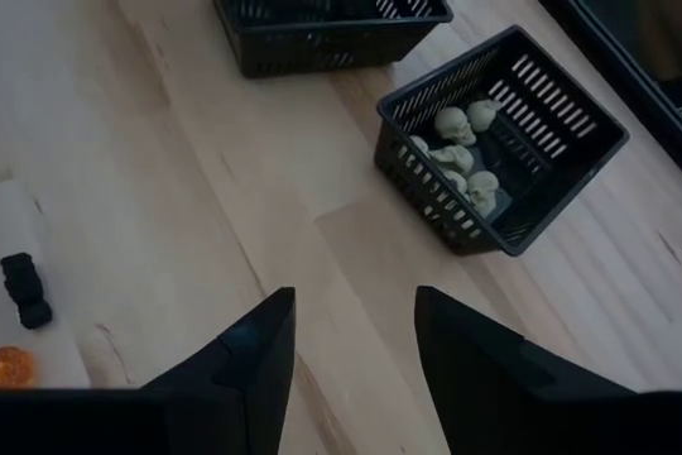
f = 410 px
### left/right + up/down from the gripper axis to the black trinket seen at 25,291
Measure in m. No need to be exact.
left 0.15 m, down 0.04 m

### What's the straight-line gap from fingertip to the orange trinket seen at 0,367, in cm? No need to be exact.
approx. 17 cm

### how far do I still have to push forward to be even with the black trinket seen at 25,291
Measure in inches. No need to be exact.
approx. 3 in

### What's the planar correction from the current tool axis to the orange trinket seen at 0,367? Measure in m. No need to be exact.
left 0.15 m, down 0.06 m

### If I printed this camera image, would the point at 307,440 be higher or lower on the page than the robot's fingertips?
lower

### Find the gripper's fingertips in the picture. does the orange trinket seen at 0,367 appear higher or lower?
lower

